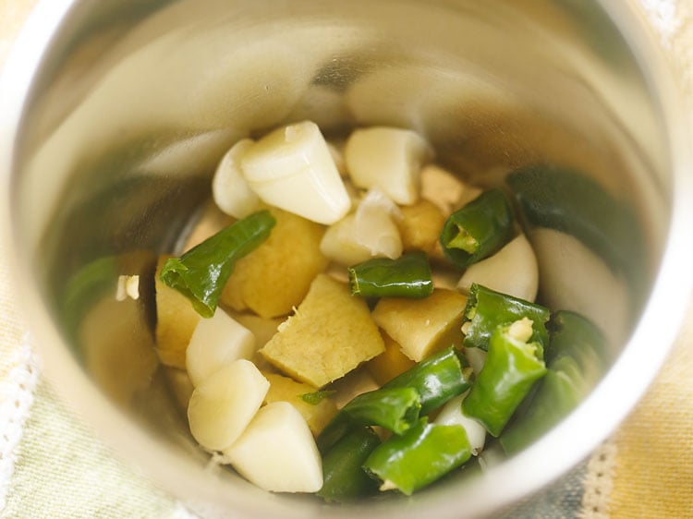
(1) Estimate the actual length of the green chilli piece at <385, 405>. (in inches) Tell me briefly.
Solution: around 1.1 inches
(2) open gripper how much for the chopped ginger piece at <324, 335> (inches)? Tell me briefly.
Solution: It measures about 0.6 inches.
(3) the peeled garlic clove at <297, 174> how wide
(in inches) Tell me briefly.
Solution: Something like 0.6 inches.
(4) What is the Euclidean distance between the chopped ginger piece at <324, 335> and the green chilli piece at <385, 405> (inches)? Tell me briefly.
Solution: Looks like 0.9 inches.
(5) At what distance from the camera does the green chilli piece at <385, 405> appear (inches)? Tell me briefly.
Solution: About 7.2 inches.
(6) What's the distance to the peeled garlic clove at <297, 174> from the camera position (inches)? Tell me briefly.
Solution: Somewhere near 8.1 inches.
